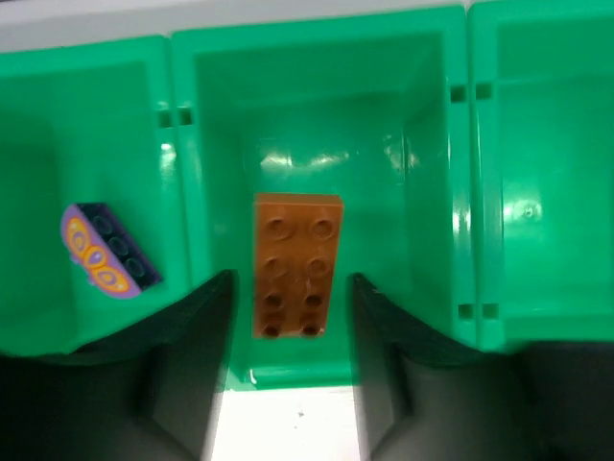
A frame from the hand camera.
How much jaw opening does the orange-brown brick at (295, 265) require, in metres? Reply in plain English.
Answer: To grasp the orange-brown brick at (295, 265), the gripper must open about 0.029 meters.
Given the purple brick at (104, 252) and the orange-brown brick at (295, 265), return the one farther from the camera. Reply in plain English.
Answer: Comparing how far the purple brick at (104, 252) and the orange-brown brick at (295, 265) are from the camera, the farther is the purple brick.
